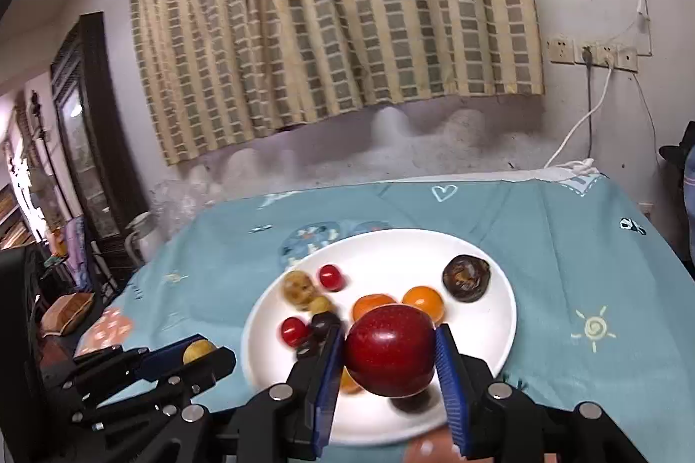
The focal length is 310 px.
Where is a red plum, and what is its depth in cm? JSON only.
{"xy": [389, 350], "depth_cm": 10.7}
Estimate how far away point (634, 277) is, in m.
0.252
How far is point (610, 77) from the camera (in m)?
0.683
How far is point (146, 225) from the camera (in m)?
0.811
